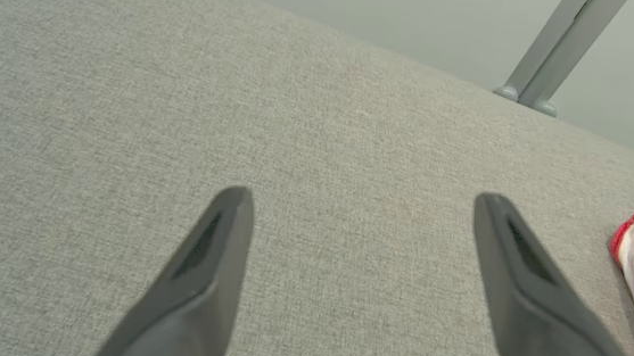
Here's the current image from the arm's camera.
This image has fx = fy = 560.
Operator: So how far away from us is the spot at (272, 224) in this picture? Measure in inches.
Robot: 9.7 inches.
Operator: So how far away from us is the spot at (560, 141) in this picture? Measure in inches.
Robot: 16.4 inches.
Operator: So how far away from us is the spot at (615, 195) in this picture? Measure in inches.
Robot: 14.8 inches.
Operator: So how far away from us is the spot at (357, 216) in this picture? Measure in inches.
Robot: 10.5 inches.
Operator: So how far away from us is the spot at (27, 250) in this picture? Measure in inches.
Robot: 7.9 inches.
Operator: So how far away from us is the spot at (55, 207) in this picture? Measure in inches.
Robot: 8.5 inches.
